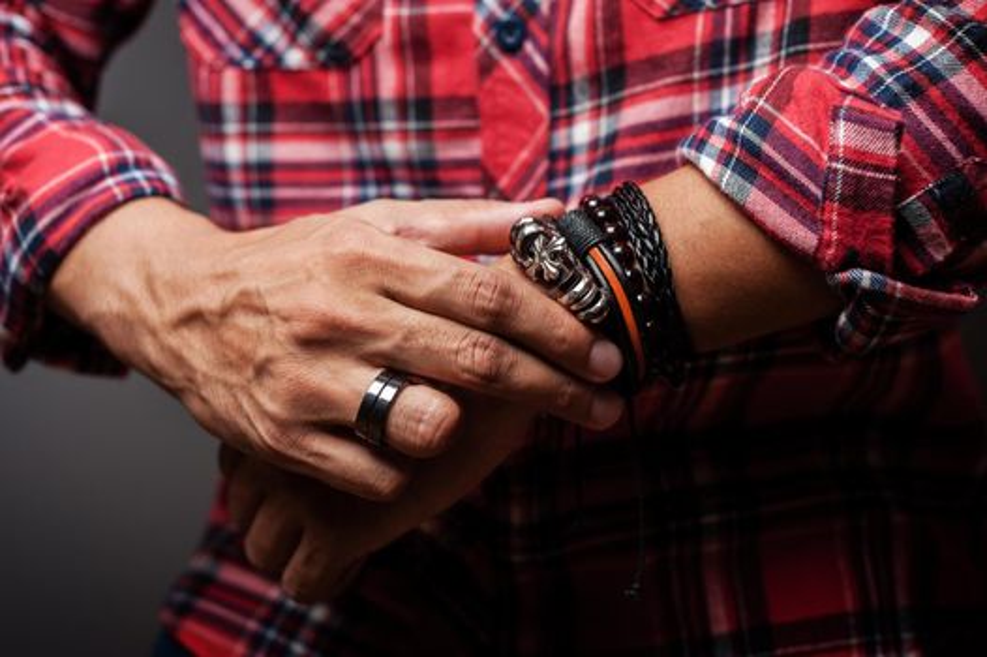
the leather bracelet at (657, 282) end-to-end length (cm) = 6.2
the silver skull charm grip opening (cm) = 1.4
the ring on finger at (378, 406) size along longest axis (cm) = 2.3
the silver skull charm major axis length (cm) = 3.9
